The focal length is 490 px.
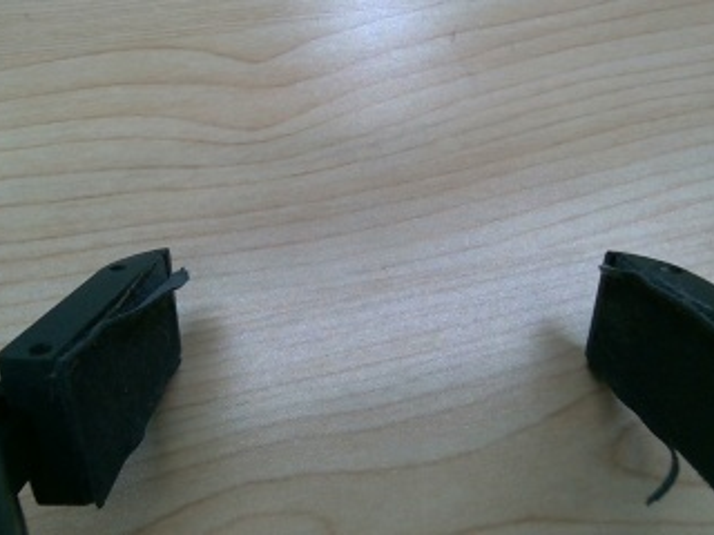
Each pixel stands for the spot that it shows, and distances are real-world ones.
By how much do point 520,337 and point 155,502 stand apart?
0.263 feet

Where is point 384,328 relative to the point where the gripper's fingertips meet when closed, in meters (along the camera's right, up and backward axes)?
(0.002, -0.006, 0.009)

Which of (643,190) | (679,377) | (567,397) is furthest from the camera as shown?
(643,190)

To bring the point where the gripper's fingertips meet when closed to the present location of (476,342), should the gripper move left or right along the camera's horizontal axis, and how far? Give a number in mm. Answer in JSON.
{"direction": "right", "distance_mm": 21}

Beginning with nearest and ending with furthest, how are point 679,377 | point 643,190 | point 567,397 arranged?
point 679,377
point 567,397
point 643,190

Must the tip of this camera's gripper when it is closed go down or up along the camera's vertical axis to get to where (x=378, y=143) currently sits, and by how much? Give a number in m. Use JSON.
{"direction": "up", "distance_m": 0.040}

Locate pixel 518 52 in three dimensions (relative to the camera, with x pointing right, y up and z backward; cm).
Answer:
(4.7, 6.3, -14.2)

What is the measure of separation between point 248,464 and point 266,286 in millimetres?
37

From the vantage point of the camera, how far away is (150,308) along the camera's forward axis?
0.076 m

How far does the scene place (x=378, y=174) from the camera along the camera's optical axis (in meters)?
0.122

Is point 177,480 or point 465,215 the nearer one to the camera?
point 177,480

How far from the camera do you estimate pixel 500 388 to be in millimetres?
100

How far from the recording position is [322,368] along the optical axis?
0.101 metres

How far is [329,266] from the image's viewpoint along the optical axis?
0.363 feet

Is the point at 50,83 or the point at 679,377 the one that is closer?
the point at 679,377

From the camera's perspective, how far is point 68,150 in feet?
0.404

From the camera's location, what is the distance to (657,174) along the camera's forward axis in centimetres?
12.4

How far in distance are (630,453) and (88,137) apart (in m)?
0.146

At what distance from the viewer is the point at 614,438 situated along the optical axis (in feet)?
0.317

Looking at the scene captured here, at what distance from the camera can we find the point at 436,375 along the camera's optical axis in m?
0.101

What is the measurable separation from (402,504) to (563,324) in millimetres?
51

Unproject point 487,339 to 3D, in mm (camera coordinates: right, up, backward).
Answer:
(28, -15, -104)

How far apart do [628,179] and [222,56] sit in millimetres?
115

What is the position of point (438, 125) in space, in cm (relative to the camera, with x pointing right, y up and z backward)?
(2.1, 3.8, -12.9)

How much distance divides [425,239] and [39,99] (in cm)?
11.4

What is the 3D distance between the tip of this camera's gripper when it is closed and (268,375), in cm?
3.0
